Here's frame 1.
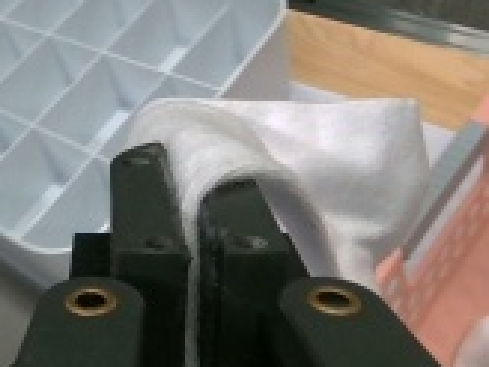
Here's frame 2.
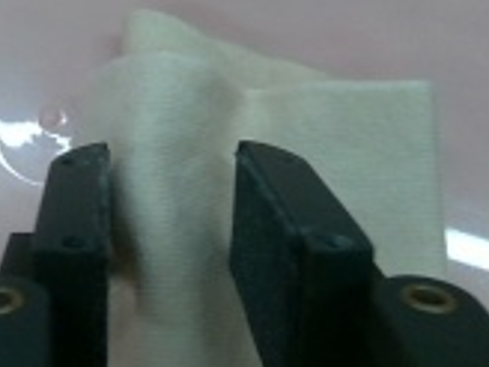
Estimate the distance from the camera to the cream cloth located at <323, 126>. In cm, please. 11.7 centimetres
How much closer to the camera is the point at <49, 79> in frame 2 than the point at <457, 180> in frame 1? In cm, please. 19.2 centimetres
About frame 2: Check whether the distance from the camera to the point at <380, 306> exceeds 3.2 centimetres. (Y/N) Y
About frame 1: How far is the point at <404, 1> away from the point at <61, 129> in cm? 123.0 centimetres
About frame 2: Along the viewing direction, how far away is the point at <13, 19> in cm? 13.3 centimetres
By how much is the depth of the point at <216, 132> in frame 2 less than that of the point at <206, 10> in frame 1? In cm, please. 37.3 centimetres
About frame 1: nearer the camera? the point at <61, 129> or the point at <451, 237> The point at <451, 237>
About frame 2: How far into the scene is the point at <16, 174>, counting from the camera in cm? 12.7 centimetres
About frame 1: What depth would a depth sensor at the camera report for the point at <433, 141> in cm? 43.6 centimetres
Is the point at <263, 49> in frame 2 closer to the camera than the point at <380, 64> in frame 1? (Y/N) Y
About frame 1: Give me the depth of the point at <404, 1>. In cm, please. 151.8 centimetres
